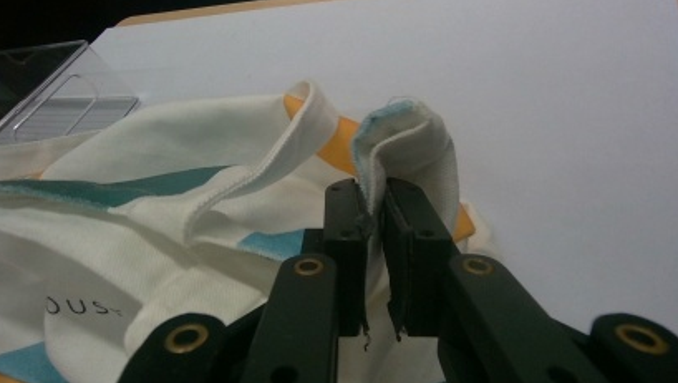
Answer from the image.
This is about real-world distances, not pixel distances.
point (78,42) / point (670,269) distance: 19.4 inches
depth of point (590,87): 9.7 inches
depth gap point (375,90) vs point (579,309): 5.1 inches
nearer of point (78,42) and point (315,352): Point (315,352)
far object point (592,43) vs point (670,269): Point (592,43)
